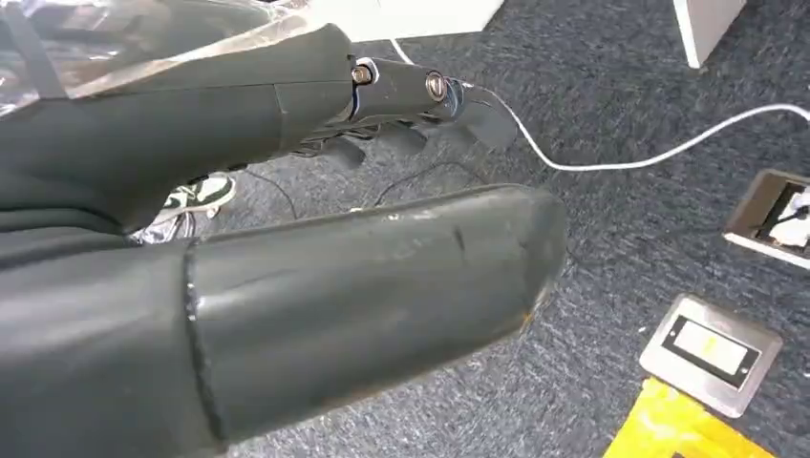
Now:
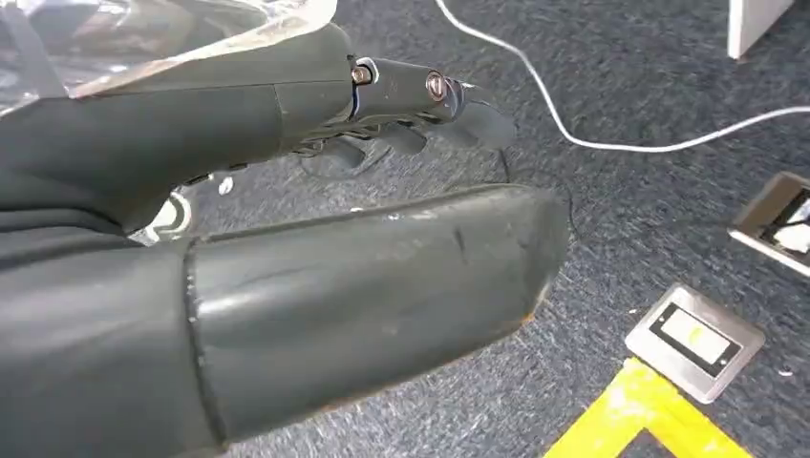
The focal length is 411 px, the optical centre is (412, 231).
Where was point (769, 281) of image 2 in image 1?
[774, 280]
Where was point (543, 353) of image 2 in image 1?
[559, 385]
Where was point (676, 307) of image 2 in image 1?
[685, 319]
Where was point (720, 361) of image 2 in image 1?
[741, 370]
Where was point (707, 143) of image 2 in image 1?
[685, 151]
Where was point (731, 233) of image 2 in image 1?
[726, 236]
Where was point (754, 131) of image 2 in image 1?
[727, 134]
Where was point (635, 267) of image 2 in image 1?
[637, 284]
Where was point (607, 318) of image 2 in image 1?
[617, 339]
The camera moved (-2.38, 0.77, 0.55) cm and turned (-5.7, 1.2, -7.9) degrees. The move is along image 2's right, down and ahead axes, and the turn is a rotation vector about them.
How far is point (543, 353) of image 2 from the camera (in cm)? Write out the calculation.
Same point in image 1: (559, 385)
Lens distortion: small
With the camera's turn undone = (559, 385) rotated by (5.7, -1.2, 7.9) degrees = (526, 356)
Shift in x = 526 - 543 = -17 px
Pixels from centre = 526 - 412 = 114 px
Depth = (focal length * move right - pixels from centre * move ahead) / shift = (411 * (-2.38) - 114 * 0.55) / (-17) = (-978.18 - 62.7) / (-17) = -1040.88 / (-17) = 61.2 cm
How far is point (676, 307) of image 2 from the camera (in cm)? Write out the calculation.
Same point in image 1: (685, 319)
Lens distortion: small
With the camera's turn undone = (685, 319) rotated by (5.7, -1.2, 7.9) degrees = (656, 311)
Shift in x = 656 - 676 = -20 px
Pixels from centre = 656 - 412 = 244 px
Depth = (focal length * move right - pixels from centre * move ahead) / shift = (411 * (-2.38) - 244 * 0.55) / (-20) = (-978.18 - 134.2) / (-20) = -1112.38 / (-20) = 55.6 cm
